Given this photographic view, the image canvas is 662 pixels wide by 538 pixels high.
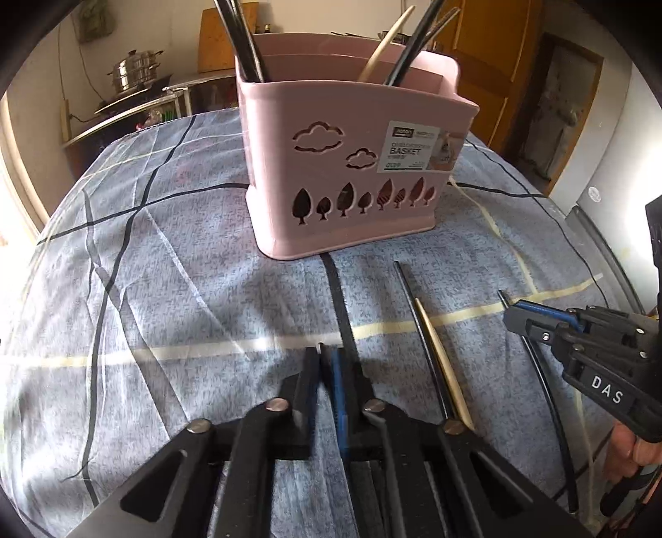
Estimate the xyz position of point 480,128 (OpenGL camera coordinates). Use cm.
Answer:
(97.5, 103.5, -116.3)

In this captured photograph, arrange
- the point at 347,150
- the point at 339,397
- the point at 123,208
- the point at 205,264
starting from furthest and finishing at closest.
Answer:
the point at 123,208, the point at 205,264, the point at 347,150, the point at 339,397

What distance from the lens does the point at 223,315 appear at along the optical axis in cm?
13.4

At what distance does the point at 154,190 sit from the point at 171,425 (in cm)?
22.3

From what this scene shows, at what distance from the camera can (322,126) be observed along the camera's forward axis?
103mm

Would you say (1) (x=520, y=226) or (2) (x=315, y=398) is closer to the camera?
(2) (x=315, y=398)

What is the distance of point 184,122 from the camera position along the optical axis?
325 millimetres

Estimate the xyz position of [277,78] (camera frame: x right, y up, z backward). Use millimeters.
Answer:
(-29, 120, -105)

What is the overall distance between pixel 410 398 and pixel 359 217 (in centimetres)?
11.6

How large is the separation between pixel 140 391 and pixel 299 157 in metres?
0.151

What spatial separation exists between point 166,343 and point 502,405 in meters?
0.200

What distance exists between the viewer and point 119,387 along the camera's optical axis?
101 millimetres

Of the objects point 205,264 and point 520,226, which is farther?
point 520,226

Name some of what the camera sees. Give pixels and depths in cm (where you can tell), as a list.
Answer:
- thin metal-tipped utensil (319,345): 13.0 cm
- blue checked cloth (165,289): 13.9 cm
- steel pot (135,70)
- pink chopstick basket (347,174): 13.3 cm
- black chopstick (413,314): 14.6 cm

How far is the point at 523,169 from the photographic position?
2244 millimetres

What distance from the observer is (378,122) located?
0.353 feet

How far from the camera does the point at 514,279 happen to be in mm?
169

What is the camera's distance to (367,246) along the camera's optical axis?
17.3 cm
